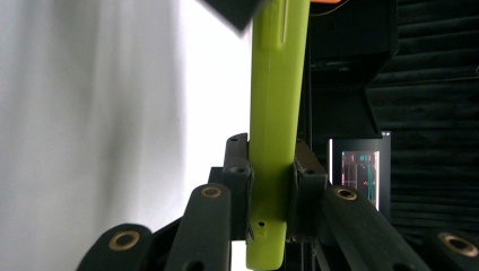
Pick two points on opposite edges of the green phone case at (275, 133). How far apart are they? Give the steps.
Physical span: about 1.4 cm
Edge pixels: (250, 131), (295, 136)
Span in the image = sqrt((295 - 250)^2 + (136 - 131)^2) = 45 px
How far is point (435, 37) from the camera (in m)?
2.516
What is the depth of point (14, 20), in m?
0.091
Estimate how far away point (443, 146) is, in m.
2.604
